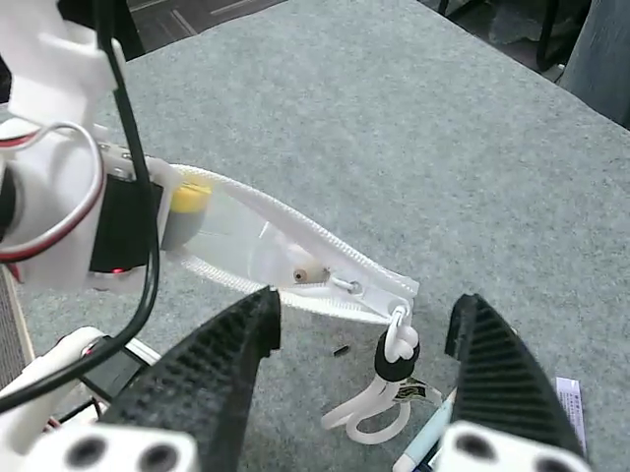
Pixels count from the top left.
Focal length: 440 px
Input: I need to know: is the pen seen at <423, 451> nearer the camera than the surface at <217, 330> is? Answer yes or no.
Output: no
